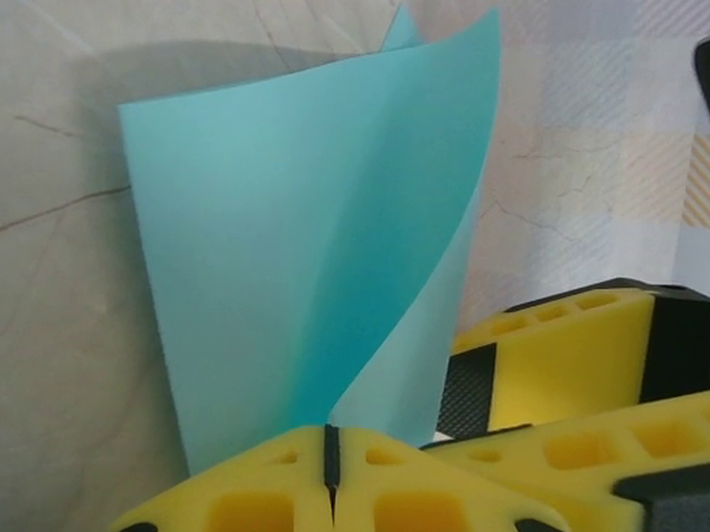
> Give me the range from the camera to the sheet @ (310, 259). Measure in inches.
3.9 in.
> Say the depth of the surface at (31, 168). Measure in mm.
Maybe 61 mm.
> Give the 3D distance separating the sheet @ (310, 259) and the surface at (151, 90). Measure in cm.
It's about 4.0 cm.
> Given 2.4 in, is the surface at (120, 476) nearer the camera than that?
Nope.
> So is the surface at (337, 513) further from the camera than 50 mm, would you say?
Yep.
